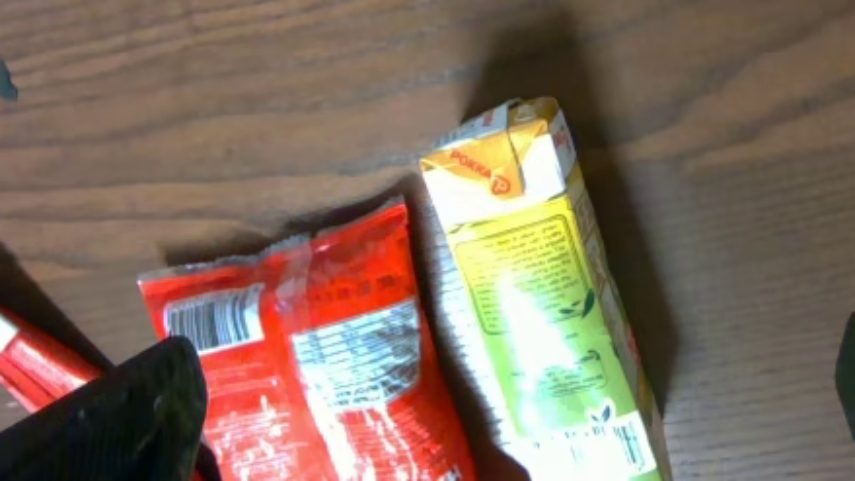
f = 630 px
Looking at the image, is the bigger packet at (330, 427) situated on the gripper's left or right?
I'm going with left.

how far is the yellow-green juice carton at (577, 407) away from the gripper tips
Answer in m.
My estimate: 0.097 m.

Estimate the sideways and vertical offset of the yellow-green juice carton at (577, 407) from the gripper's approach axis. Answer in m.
It's 0.021 m to the right and 0.071 m down in the gripper's frame.

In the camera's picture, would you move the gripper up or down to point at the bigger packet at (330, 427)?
Go down.

